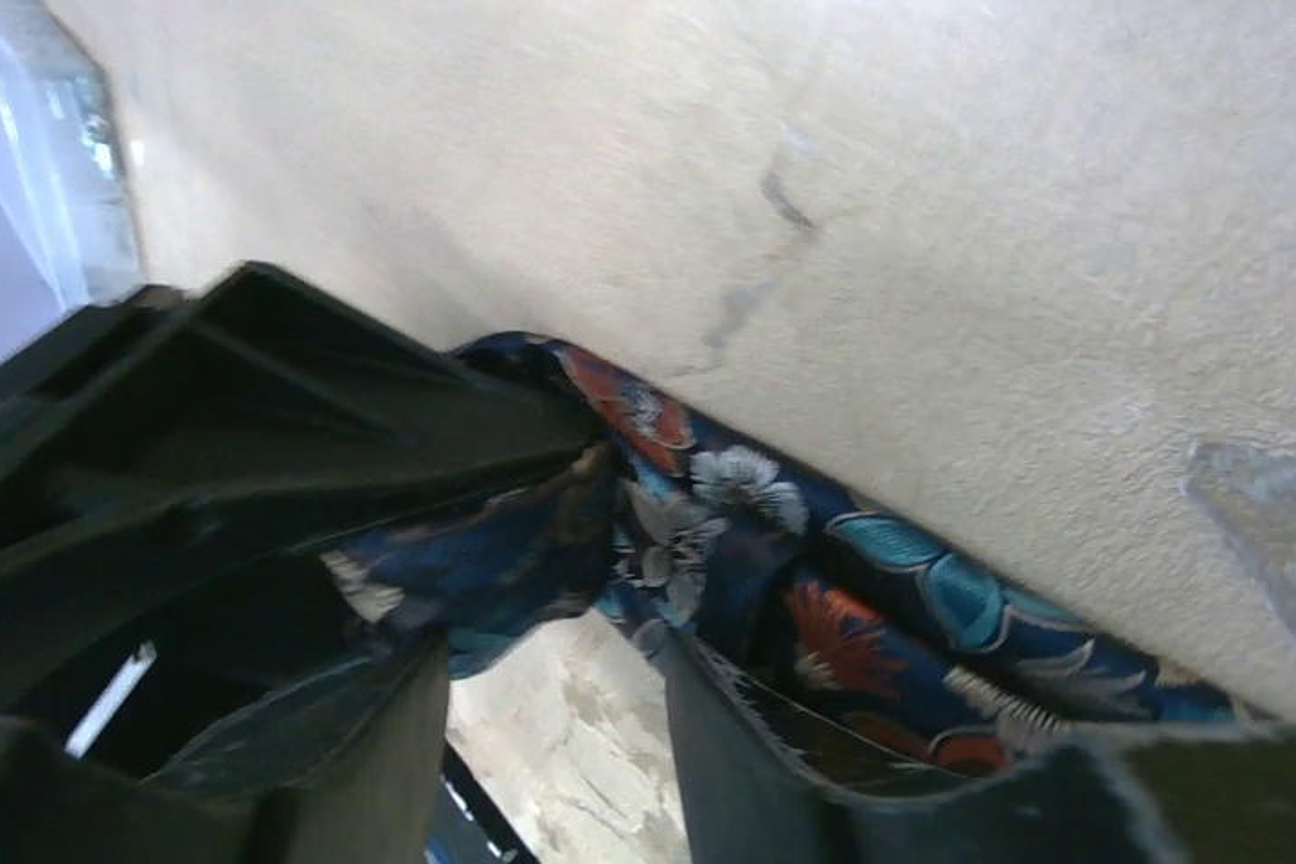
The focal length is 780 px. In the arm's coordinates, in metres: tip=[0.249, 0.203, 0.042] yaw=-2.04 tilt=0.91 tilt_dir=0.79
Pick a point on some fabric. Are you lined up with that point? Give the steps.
Fabric: at (864, 630)
Where the gripper would land, going straight down: (649, 578)
Error right in the image: about 0.046 m
Error up in the image: about 0.019 m (measured in the arm's xy plane; from this camera angle, the point appears below the landing spot)
Image right, in the arm's axes = (cos(yaw), sin(yaw)) = (cos(-2.04), sin(-2.04)) = (-0.452, -0.892)
Image up, in the arm's axes = (-sin(yaw), cos(yaw)) = (0.892, -0.452)
Move = error right * image right + error up * image up = 0.046 * (-0.452, -0.892) + 0.019 * (0.892, -0.452) = (-0.004, -0.050) m
Goal = tip + move = (0.249, 0.203) + (-0.004, -0.050) = (0.245, 0.153) m
Length of the move = sqrt((-0.004)^2 + (-0.050)^2) = 0.050 m
Lined up (within 0.02 m)? 0.050 >= 0.02, so no
